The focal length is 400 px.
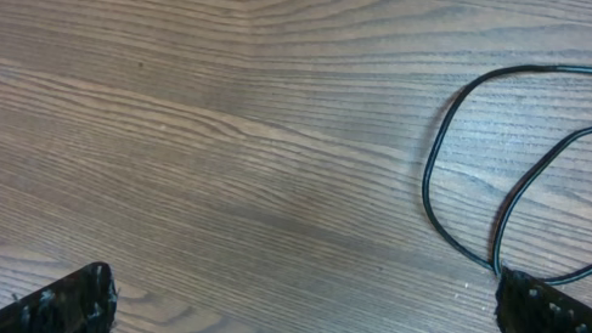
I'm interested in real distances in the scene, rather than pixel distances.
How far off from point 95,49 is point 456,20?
31.4cm

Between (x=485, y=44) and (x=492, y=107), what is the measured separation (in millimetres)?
48

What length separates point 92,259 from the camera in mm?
358

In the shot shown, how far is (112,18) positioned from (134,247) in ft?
0.677

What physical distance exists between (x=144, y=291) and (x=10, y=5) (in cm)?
30.5

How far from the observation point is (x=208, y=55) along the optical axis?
0.337 m

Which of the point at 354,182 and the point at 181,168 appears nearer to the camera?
the point at 354,182

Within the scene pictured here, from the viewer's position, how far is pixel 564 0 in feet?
0.903

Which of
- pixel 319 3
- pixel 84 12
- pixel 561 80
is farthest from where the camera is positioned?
pixel 84 12

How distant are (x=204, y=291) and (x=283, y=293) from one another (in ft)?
0.221

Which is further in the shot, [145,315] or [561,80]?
[145,315]

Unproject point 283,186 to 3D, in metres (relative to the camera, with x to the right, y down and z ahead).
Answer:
(-0.009, 0.016, 0.320)

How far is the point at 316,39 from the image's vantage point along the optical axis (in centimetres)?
31.6

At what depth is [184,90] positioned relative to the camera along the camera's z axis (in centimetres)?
34.1

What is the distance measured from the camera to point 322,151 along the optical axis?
31.3cm

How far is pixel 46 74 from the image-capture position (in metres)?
0.374

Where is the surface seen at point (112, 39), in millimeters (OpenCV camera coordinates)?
(-166, -115, 359)

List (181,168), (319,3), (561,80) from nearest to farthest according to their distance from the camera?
1. (561,80)
2. (319,3)
3. (181,168)

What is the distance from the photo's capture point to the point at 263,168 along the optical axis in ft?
1.063

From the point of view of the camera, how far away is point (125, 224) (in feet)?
1.152

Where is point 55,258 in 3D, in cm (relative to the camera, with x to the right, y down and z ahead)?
(-21.6, 8.2, 36.7)

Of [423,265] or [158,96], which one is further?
[158,96]

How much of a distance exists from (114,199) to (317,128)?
0.190 meters
